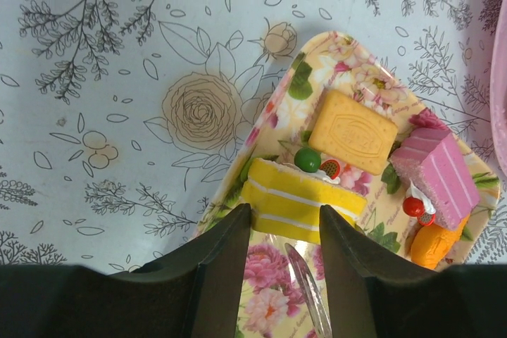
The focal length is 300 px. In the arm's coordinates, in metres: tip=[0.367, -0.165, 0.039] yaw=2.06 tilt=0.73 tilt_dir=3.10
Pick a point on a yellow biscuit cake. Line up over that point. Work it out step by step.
Yellow biscuit cake: at (285, 193)
Going straight down, the gripper lands at: (285, 210)
Offset right in the image: about -0.001 m
Offset up in the image: about 0.009 m
Image right, in the arm's axes = (cos(yaw), sin(yaw)) = (cos(2.06), sin(2.06)) = (-0.470, 0.883)
Image up, in the arm's axes = (-sin(yaw), cos(yaw)) = (-0.883, -0.470)
Move = offset right * image right + offset up * image up = -0.001 * (-0.470, 0.883) + 0.009 * (-0.883, -0.470) = (-0.007, -0.005) m
Goal = tip + move = (0.367, -0.165) + (-0.007, -0.005) = (0.360, -0.170) m
Length of the move = sqrt((-0.007)^2 + (-0.005)^2) = 0.009 m
Lined up before the move (within 0.02 m)? 0.009 < 0.02, so yes
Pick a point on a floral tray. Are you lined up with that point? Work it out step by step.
Floral tray: at (335, 65)
Going straight down, the gripper lands at: (285, 210)
Offset right in the image: about 0.044 m
Offset up in the image: about 0.072 m
Image right, in the arm's axes = (cos(yaw), sin(yaw)) = (cos(2.06), sin(2.06)) = (-0.470, 0.883)
Image up, in the arm's axes = (-sin(yaw), cos(yaw)) = (-0.883, -0.470)
Move = offset right * image right + offset up * image up = 0.044 * (-0.470, 0.883) + 0.072 * (-0.883, -0.470) = (-0.084, 0.005) m
Goal = tip + move = (0.367, -0.165) + (-0.084, 0.005) = (0.283, -0.160) m
Length of the move = sqrt((-0.084)^2 + 0.005^2) = 0.084 m
Lined up (within 0.02 m)? 0.084 >= 0.02, so no
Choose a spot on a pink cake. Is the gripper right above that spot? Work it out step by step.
Pink cake: at (428, 162)
Going straight down, the gripper lands at: (285, 210)
Offset right in the image: about 0.095 m
Offset up in the image: about 0.016 m
Image right, in the arm's axes = (cos(yaw), sin(yaw)) = (cos(2.06), sin(2.06)) = (-0.470, 0.883)
Image up, in the arm's axes = (-sin(yaw), cos(yaw)) = (-0.883, -0.470)
Move = offset right * image right + offset up * image up = 0.095 * (-0.470, 0.883) + 0.016 * (-0.883, -0.470) = (-0.059, 0.076) m
Goal = tip + move = (0.367, -0.165) + (-0.059, 0.076) = (0.308, -0.089) m
Length of the move = sqrt((-0.059)^2 + 0.076^2) = 0.096 m
Lined up (within 0.02 m)? 0.096 >= 0.02, so no
